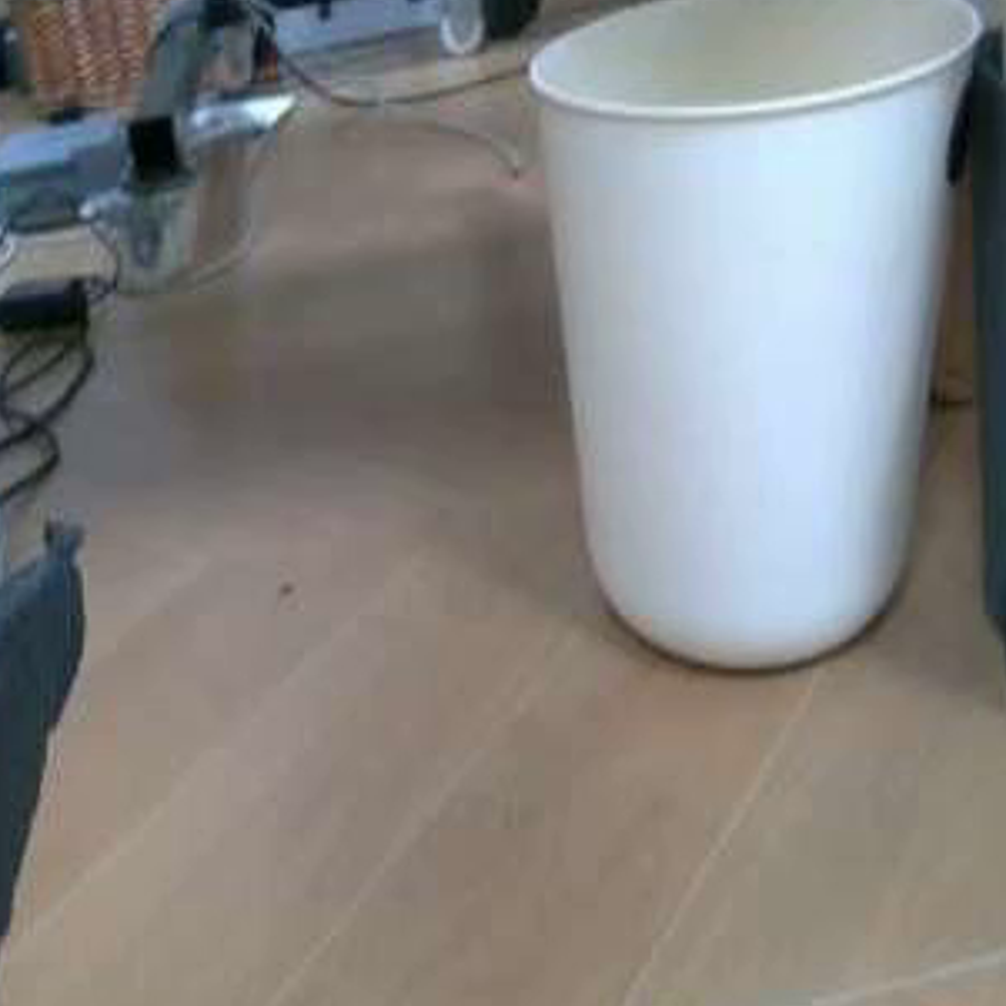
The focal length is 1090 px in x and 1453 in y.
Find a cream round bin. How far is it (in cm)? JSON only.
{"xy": [746, 142], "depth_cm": 47.9}
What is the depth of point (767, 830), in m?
0.54
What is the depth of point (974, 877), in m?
0.49
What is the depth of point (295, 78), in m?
1.90
